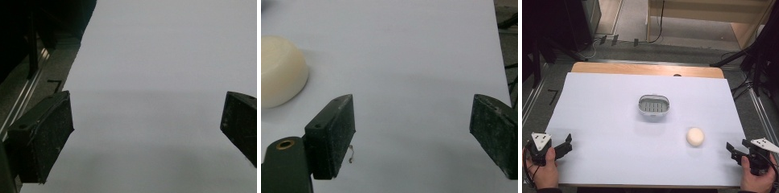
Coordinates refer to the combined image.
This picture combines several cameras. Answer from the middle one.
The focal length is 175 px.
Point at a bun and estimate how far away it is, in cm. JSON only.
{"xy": [265, 72], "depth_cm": 13.5}
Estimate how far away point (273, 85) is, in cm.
13.7
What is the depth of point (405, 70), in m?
0.164
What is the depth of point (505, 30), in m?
1.394
